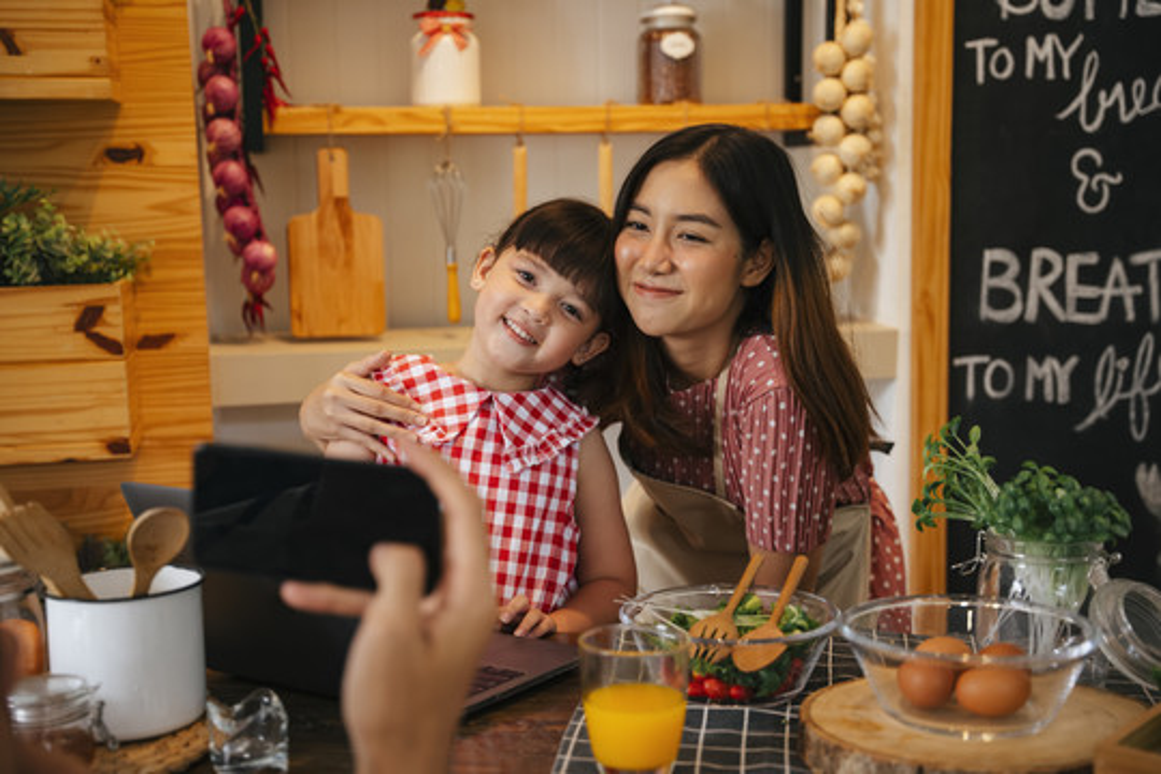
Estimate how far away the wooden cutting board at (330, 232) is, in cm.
246.5
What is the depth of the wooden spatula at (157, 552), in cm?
87.4
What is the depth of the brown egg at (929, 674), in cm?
87.5
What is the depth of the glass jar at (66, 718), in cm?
76.5
